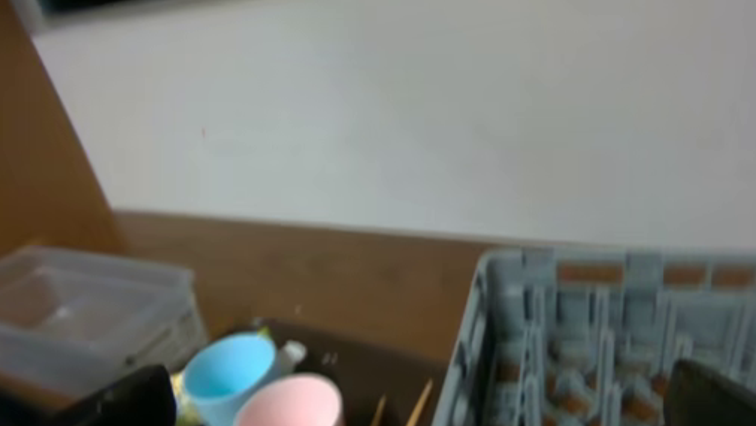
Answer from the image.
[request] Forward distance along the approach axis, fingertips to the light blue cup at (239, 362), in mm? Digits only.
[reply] 269
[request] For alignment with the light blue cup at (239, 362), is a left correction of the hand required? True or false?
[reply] true
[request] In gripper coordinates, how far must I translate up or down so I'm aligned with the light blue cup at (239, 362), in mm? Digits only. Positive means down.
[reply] 220
